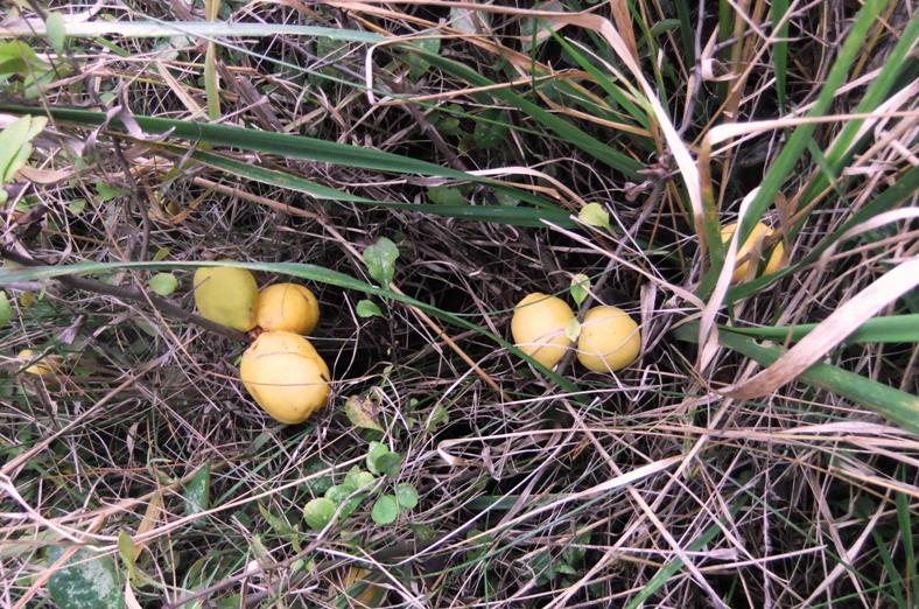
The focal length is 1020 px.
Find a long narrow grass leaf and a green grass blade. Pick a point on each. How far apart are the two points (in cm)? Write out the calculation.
Long narrow grass leaf: at (828, 379), depth: about 38.0 cm
Green grass blade: at (397, 205), depth: about 45.5 cm
Offset in the image plane: about 18.1 cm
Depth offset = 45.5 - 38.0 = 7.5 cm
Distance = sqrt(offset in the image plane^2 + depth offset^2) = sqrt(18.1^2 + 7.5^2) = 19.6 cm
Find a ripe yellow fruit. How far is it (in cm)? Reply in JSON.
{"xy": [285, 376], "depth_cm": 47.0}
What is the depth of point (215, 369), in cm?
52.9
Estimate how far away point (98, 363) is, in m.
0.547
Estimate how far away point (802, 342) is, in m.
0.376
